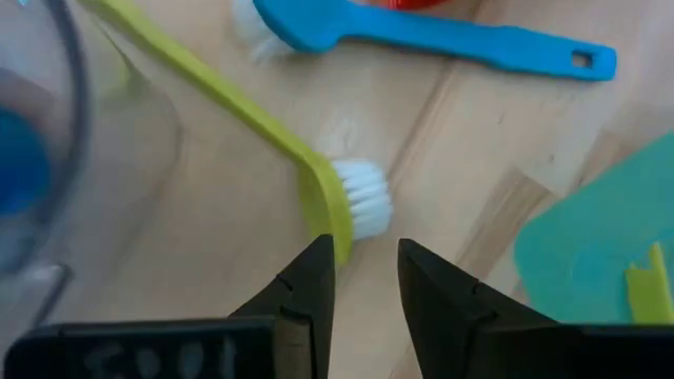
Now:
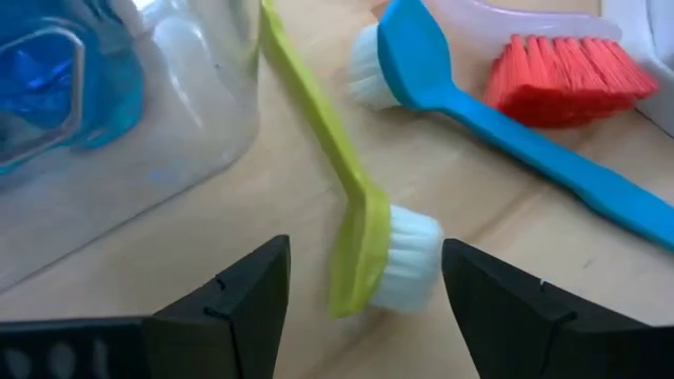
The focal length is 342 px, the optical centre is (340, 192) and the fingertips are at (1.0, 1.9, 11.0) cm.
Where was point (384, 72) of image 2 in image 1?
[275, 31]
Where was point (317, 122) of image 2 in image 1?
[232, 107]
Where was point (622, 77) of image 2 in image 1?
out of view
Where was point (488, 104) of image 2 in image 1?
[386, 6]
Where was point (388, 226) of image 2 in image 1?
[342, 189]
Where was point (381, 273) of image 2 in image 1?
[352, 225]
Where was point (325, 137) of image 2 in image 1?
[249, 121]
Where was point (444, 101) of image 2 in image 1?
[343, 29]
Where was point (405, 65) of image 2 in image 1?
[295, 21]
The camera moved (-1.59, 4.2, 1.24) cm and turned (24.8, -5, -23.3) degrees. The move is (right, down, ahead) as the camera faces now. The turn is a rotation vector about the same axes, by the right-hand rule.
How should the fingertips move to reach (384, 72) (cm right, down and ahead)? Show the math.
Match in image 1: (275, 31)
Lens distortion: small
Without the rotation = (275, 31) rotated by (-24.8, 5, 23.3) degrees = (343, 181)
Shift in y = 181 − 72 = 109 px
Pixels from centre = 181 − 192 = -11 px
Depth = (focal length × move down − pixels from centre × move ahead) / shift = (342 × 4.2 − (-11) × 1.24) / 109 = (1436.4 − (-13.64)) / 109 = 1450.04 / 109 = 13.3 cm
Right of the camera = (x − centre x) × depth / focal length = (384 − 340) × 13.3 / 342 = 1.7 cm
Down from the camera = (y − centre y) × depth / focal length = (72 − 192) × 13.3 / 342 = -4.7 cm
From the fingertips = (right, down, depth) − fingertips = (1.7, -4.7, 13.3) − (1.0, 1.9, 11.0) = (0.7, -6.6, 2.3) cm
Would the fingertips close on that exact spot? no
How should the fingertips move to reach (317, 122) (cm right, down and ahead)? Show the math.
Match in image 1: (232, 107)
Lens distortion: small
Without the rotation = (232, 107) rotated by (-24.8, 5, 23.3) degrees = (277, 226)
Shift in y = 226 − 122 = 104 px
Pixels from centre = 226 − 192 = 34 px
Depth = (focal length × move down − pixels from centre × move ahead) / shift = (342 × 4.2 − 34 × 1.24) / 104 = (1436.4 − 42.16) / 104 = 1394.24 / 104 = 13.4 cm
Right of the camera = (x − centre x) × depth / focal length = (317 − 340) × 13.4 / 342 = -0.9 cm
Down from the camera = (y − centre y) × depth / focal length = (122 − 192) × 13.4 / 342 = -2.7 cm
From the fingertips = (right, down, depth) − fingertips = (-0.9, -2.7, 13.4) − (1.0, 1.9, 11.0) = (-1.9, -4.6, 2.4) cm
Would the fingertips close on that exact spot? no
